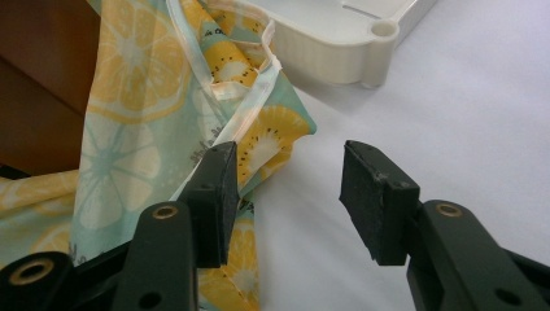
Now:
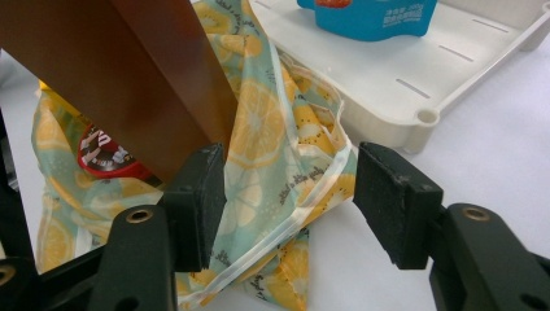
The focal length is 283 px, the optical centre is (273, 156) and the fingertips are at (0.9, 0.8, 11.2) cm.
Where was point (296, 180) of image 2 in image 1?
[216, 135]
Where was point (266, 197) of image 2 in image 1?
[167, 163]
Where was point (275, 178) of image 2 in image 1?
[180, 134]
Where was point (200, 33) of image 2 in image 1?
out of view
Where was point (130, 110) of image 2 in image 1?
out of view
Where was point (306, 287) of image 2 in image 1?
[256, 279]
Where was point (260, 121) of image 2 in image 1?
[141, 51]
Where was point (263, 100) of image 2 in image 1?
[144, 21]
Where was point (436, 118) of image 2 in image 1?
[395, 30]
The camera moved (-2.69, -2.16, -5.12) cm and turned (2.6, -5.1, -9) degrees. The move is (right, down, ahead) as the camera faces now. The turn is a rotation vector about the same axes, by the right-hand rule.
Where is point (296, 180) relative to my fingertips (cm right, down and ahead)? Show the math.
Same point in image 1: (216, 135)
Lens distortion: small
Without the rotation = (216, 135) rotated by (-2.6, 5.1, 9) degrees = (245, 141)
Parallax in x = 245 − 296 = -51 px
Pixels from centre = 245 − 273 = -28 px
Depth = (focal length × move right − pixels from centre × move ahead) / parallax = (283 × (-2.69) − (-28) × (-5.12)) / (-51) = (-761.27 − 143.36) / (-51) = -904.63 / (-51) = 17.7 cm
Right of the camera = (x − centre x) × depth / focal length = (296 − 273) × 17.7 / 283 = 1.4 cm
Down from the camera = (y − centre y) × depth / focal length = (180 − 156) × 17.7 / 283 = 1.5 cm
Offset = (right, down, depth) − fingertips = (1.4, 1.5, 17.7) − (0.9, 0.8, 11.2) = (0.5, 0.7, 6.5) cm
Is that point where the fingertips would close? no
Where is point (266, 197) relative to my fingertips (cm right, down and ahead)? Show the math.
Same point in image 1: (167, 163)
Lens distortion: small
Without the rotation = (167, 163) rotated by (-2.6, 5.1, 9) degrees = (194, 161)
Parallax in x = 194 − 266 = -72 px
Pixels from centre = 194 − 273 = -79 px
Depth = (focal length × move right − pixels from centre × move ahead) / parallax = (283 × (-2.69) − (-79) × (-5.12)) / (-72) = (-761.27 − 404.48) / (-72) = -1165.75 / (-72) = 16.2 cm
Right of the camera = (x − centre x) × depth / focal length = (266 − 273) × 16.2 / 283 = -0.4 cm
Down from the camera = (y − centre y) × depth / focal length = (197 − 156) × 16.2 / 283 = 2.3 cm
Offset = (right, down, depth) − fingertips = (-0.4, 2.3, 16.2) − (0.9, 0.8, 11.2) = (-1.3, 1.5, 5.0) cm
Is that point where the fingertips would close? no
